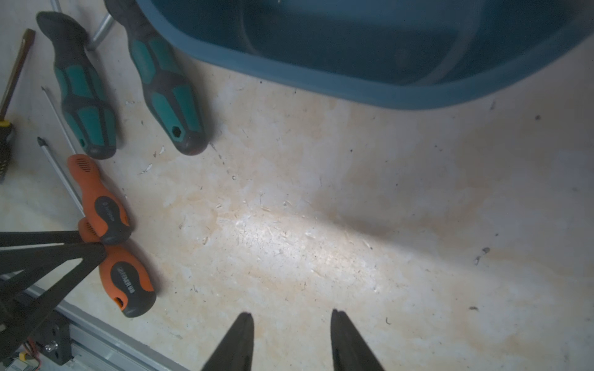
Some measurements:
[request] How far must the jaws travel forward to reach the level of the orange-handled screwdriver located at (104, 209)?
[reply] 3.6 in.
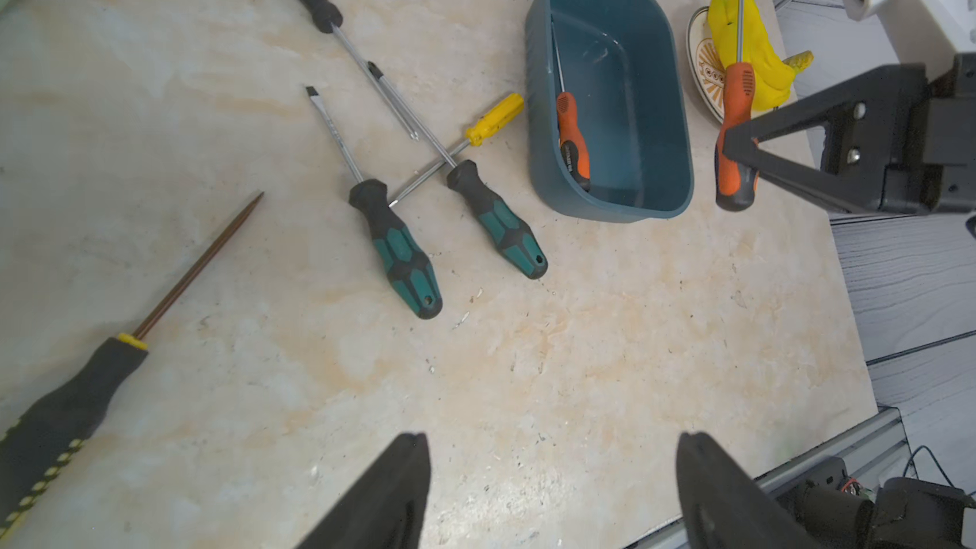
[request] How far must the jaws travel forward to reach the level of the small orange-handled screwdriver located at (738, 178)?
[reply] 5.9 in.
